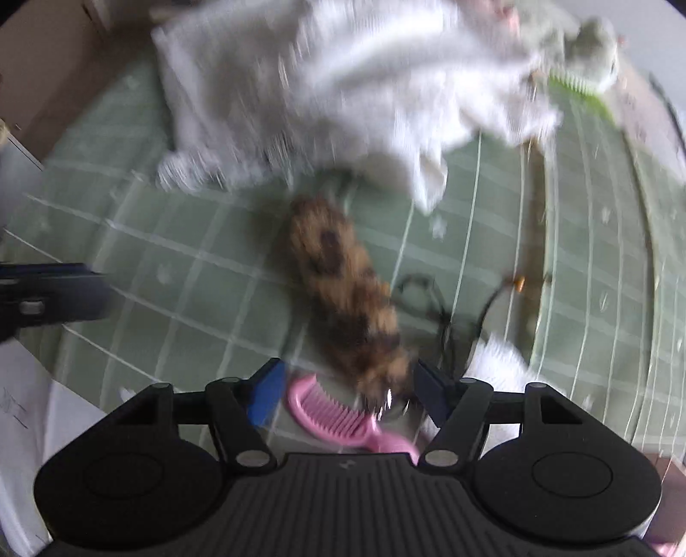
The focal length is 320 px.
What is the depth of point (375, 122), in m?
0.152
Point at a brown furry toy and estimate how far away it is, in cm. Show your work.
Pixel: (353, 308)
Endpoints: (316, 197), (385, 396)
Size in the image = sqrt((385 - 316)^2 + (396 - 197)^2) = 211 px
True size: about 13.8 cm
Depth = focal length * true size / size in the image = 320 * 13.8 / 211 = 20.9 cm
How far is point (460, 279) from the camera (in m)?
0.229
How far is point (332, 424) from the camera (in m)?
0.193
